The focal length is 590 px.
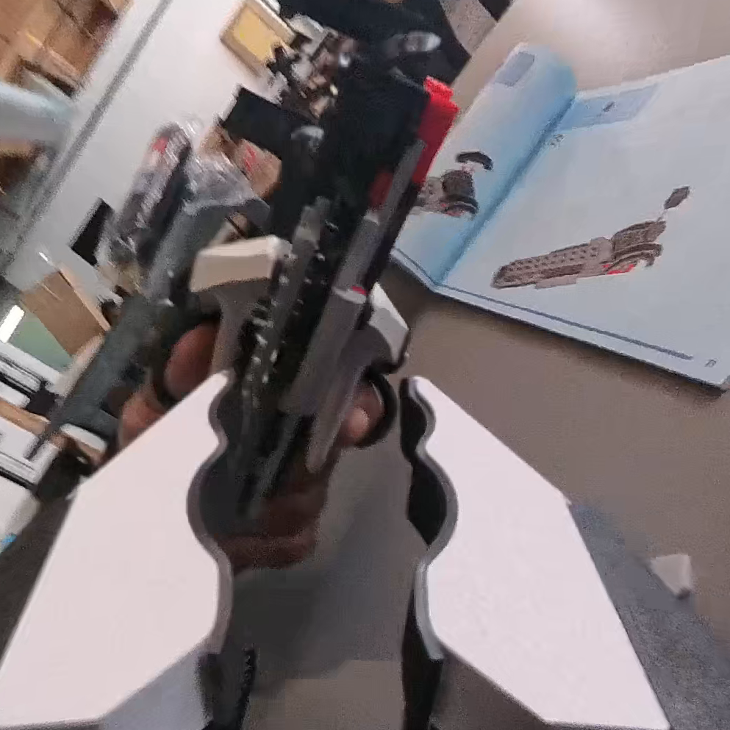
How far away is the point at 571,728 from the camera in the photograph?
0.199 feet

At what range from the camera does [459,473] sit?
0.329ft

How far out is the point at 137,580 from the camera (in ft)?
0.24

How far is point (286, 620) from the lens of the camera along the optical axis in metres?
0.27

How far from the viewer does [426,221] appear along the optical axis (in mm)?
333

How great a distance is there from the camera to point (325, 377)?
14.4cm

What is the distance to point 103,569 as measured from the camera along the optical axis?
0.246ft

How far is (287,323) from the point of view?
14.1cm
